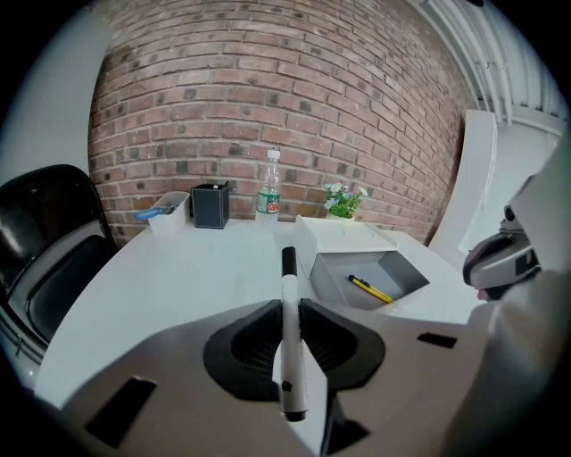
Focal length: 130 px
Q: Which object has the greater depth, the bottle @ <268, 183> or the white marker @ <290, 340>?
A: The bottle
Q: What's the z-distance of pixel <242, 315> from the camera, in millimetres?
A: About 74 millimetres
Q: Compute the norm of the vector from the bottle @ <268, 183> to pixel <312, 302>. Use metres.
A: About 0.309 metres
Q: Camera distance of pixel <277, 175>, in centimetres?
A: About 34.4 centimetres
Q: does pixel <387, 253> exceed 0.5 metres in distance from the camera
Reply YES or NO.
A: NO
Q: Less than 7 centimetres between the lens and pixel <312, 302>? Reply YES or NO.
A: NO
